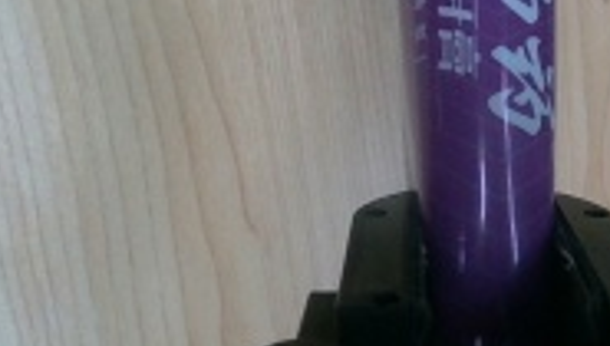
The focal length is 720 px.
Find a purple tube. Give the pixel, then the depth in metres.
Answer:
(479, 77), 0.082 metres

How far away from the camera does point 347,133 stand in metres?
0.270

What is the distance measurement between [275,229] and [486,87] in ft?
0.632

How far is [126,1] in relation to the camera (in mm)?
244

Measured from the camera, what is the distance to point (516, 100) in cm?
8.2

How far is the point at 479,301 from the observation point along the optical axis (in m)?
0.086

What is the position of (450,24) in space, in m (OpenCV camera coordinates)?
(0.017, -0.017, 0.082)

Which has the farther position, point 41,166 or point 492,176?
point 41,166

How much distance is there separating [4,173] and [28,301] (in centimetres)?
4.4

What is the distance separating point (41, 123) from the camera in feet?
0.803

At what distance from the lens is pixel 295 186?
0.269 meters

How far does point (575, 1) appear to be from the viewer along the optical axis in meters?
0.282

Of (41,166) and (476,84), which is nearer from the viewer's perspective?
(476,84)

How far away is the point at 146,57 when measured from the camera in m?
0.248

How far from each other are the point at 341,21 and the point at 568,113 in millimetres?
105

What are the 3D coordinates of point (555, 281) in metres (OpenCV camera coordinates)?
(0.032, 0.014, 0.087)

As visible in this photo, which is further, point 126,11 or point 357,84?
point 357,84
